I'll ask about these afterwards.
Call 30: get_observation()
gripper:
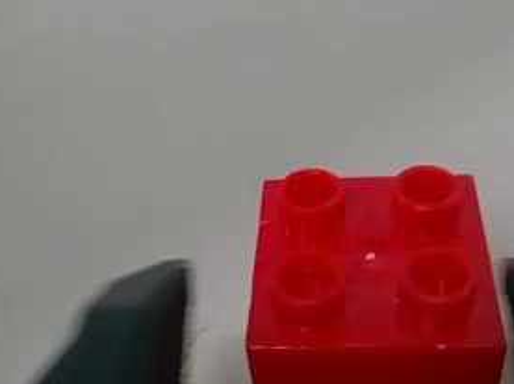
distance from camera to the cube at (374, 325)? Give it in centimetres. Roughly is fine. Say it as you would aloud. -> nine centimetres
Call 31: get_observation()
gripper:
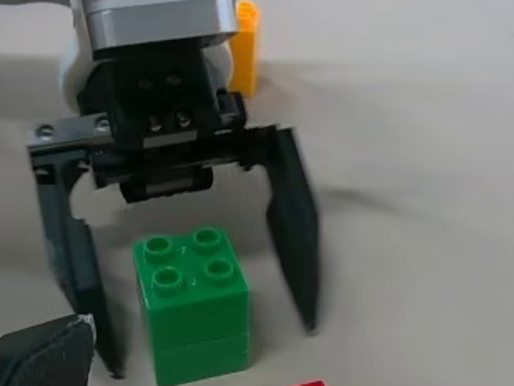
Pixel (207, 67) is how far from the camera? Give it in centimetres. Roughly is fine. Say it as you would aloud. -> twenty-three centimetres
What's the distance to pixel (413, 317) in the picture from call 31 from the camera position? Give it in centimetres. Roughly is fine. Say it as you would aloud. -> twenty-three centimetres
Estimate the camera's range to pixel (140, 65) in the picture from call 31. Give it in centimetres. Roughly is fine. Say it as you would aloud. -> twenty-two centimetres
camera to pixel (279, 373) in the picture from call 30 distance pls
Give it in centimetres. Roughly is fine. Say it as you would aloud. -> nine centimetres
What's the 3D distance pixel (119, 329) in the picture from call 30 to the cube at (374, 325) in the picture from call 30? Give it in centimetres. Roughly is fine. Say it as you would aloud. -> three centimetres
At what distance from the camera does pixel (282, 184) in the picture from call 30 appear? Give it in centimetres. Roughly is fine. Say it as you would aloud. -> ten centimetres
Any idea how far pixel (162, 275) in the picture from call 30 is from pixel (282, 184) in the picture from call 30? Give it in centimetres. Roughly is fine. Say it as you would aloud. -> two centimetres
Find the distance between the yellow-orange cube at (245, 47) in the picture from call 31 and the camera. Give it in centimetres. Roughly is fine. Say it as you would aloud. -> thirty-three centimetres
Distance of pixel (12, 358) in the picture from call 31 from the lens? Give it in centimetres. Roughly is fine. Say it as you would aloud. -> seven centimetres
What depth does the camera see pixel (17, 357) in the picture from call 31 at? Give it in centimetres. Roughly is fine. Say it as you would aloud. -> seven centimetres
